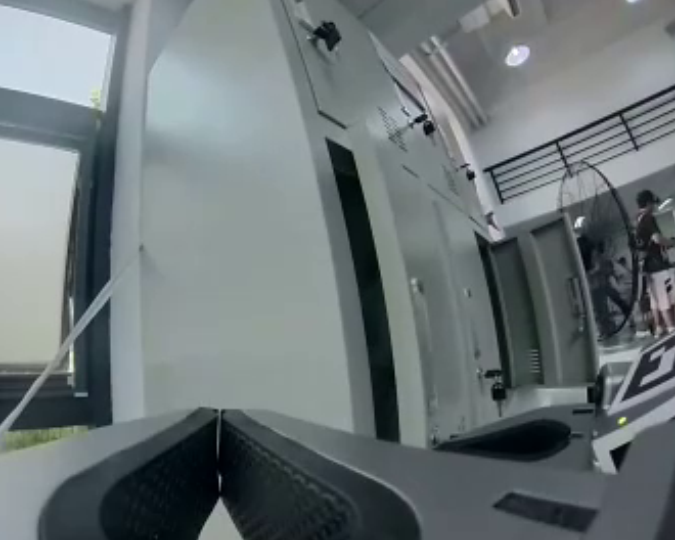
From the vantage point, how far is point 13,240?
0.557 m

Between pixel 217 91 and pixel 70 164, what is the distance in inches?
29.92

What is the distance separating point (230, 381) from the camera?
308 mm

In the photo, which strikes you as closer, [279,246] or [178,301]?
[279,246]

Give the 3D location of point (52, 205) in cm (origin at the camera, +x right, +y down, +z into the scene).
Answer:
(-84.7, -19.9, 65.3)

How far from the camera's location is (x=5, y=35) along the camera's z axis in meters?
0.500

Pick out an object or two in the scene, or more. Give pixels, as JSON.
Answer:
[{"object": "black railing", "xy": [626, 119]}]

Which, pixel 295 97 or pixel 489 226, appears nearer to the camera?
pixel 295 97

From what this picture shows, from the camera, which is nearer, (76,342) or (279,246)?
(279,246)

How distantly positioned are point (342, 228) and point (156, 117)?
1.692ft

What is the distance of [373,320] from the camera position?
0.914 feet

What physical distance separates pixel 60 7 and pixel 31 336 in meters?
1.347

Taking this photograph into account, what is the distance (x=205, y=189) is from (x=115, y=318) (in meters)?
0.462

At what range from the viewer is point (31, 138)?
573 millimetres

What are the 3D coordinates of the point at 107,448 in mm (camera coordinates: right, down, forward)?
(-56, 50, 59)

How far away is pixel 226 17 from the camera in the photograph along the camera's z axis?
0.365 metres

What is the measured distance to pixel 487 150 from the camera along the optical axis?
241.43 inches

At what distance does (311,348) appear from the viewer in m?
0.249
